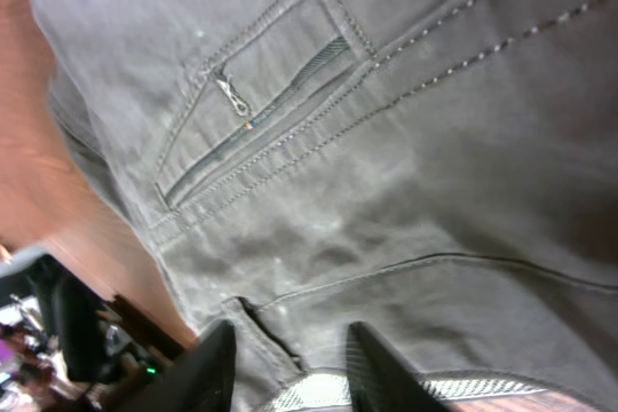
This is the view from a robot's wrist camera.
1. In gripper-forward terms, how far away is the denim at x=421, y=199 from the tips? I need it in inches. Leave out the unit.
1.5
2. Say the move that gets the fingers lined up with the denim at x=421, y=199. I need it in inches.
1.7 right and 0.9 up
